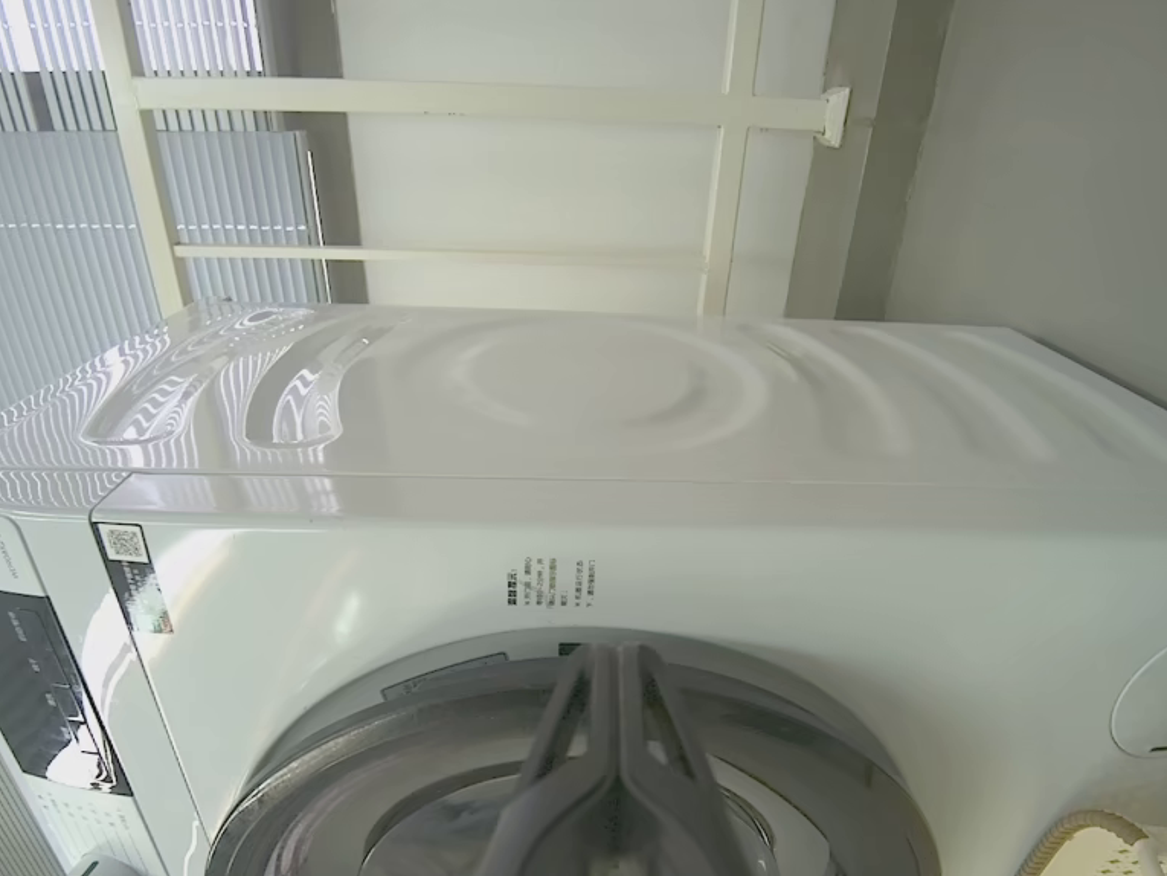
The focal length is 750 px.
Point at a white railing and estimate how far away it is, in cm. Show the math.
Pixel: (726, 110)
Opposite edges: (122, 154), (746, 154)
Apparent size = 746 - 122 = 624 px
Physical size ≈ 78.4 cm
Depth = focal length · physical size / apparent size = 750 · 78.4 / 624 = 94.2 cm
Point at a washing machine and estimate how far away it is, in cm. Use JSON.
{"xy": [272, 553], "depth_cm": 36.6}
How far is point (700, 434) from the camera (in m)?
0.463
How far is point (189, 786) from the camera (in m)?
0.448
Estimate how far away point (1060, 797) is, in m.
0.468
